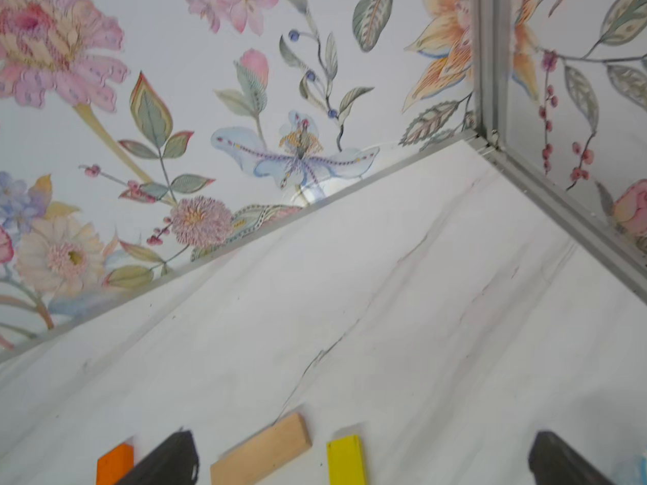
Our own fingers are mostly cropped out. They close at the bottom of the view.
what move, relative to the hand itself, reaches the orange block near (116, 462)
=> The fingertips need to go 24.0 centimeters to the left, 22.9 centimeters down and 15.4 centimeters forward.
Does the hand have to go higher or lower in its camera image to point at the yellow block near (352, 458)?
=> Needs to go down.
distance left right from fingers to the yellow block near (352, 458)?
=> From here, 0.8 centimeters to the left.
